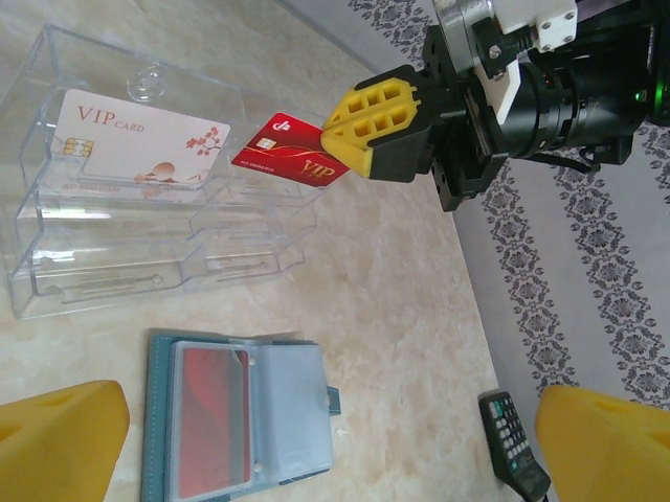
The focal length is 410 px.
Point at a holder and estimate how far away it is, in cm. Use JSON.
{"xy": [251, 413], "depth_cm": 28.6}
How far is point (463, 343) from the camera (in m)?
0.630
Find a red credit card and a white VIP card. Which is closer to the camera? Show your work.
Red credit card: at (213, 418), depth ~ 26.2 cm
White VIP card: at (141, 141), depth ~ 20.3 cm
Compare the depths: 20.3 < 26.2
Closer to the camera: white VIP card
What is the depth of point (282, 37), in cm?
48.1
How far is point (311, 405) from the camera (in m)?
0.327
